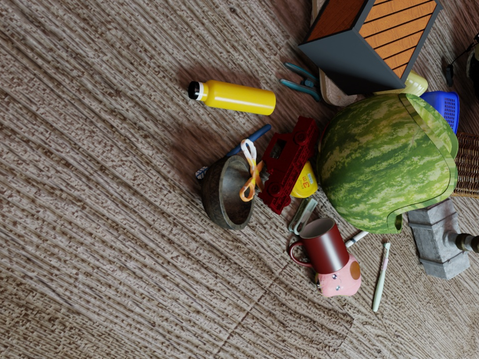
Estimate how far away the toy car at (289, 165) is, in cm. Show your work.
Edge pixels: (308, 117), (265, 204)
True size across the line of sight: about 17.0 cm
Size in pixels = sqrt((308 - 265)^2 + (204 - 117)^2) = 97 px
Focal length: about 460 px
Depth = focal length * true size / size in pixels = 460 * 17.0 / 97 = 80.6 cm
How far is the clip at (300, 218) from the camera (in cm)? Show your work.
Edge pixels: (312, 197), (292, 232)
True size across the line of sight: about 7.6 cm
Size in pixels = sqrt((312 - 292)^2 + (232 - 197)^2) = 40 px
Depth = focal length * true size / size in pixels = 460 * 7.6 / 40 = 87.4 cm
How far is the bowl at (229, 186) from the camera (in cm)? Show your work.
Edge pixels: (233, 155), (233, 230)
True size across the line of sight: about 12.2 cm
Size in pixels = 230 - 155 = 75 px
Depth = focal length * true size / size in pixels = 460 * 12.2 / 75 = 74.8 cm
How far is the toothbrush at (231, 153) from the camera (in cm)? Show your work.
Edge pixels: (195, 177), (269, 124)
True size across the line of sight: about 15.7 cm
Size in pixels = sqrt((269 - 195)^2 + (177 - 124)^2) = 91 px
Depth = focal length * true size / size in pixels = 460 * 15.7 / 91 = 79.4 cm
